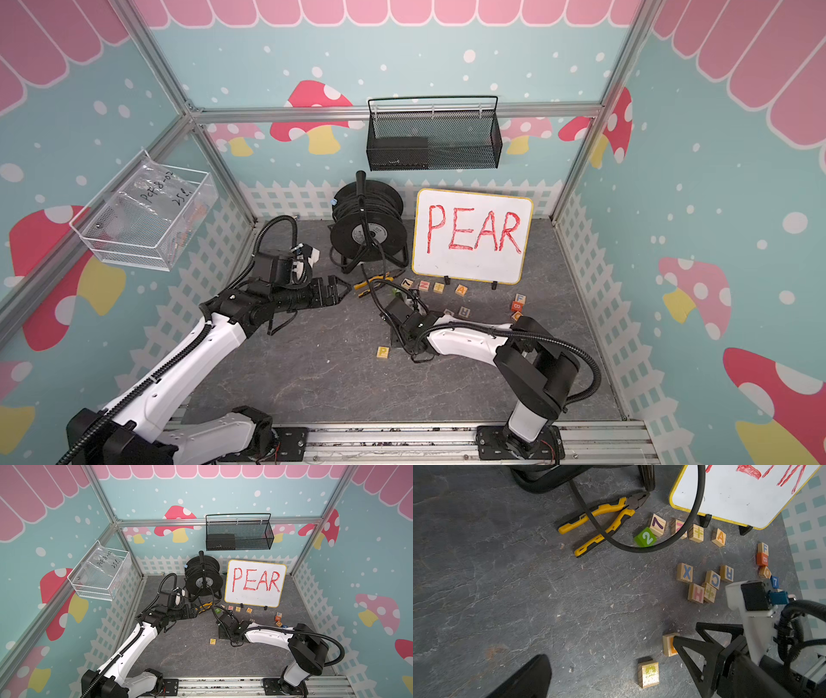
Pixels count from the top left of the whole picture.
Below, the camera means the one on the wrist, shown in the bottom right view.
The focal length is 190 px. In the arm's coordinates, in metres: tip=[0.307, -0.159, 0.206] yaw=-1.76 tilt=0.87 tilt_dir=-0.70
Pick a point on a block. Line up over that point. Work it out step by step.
Block: at (719, 537)
Where the gripper would land: (570, 633)
Offset right in the picture ≈ 0.310 m
Offset up in the picture ≈ 0.179 m
Picture right, in the arm's axes = (cos(yaw), sin(yaw)) = (cos(-1.76), sin(-1.76)) = (-0.188, -0.982)
Picture up, in the arm's axes = (-sin(yaw), cos(yaw)) = (0.982, -0.188)
Move = offset right × picture right + offset up × picture up = 0.310 × (-0.188, -0.982) + 0.179 × (0.982, -0.188) = (0.117, -0.338) m
Goal = tip + move = (0.307, -0.159) + (0.117, -0.338) = (0.424, -0.497) m
Distance to move = √(0.117² + (-0.338)²) = 0.358 m
Already lined up (within 0.02 m)? 0.358 ≥ 0.02, so no
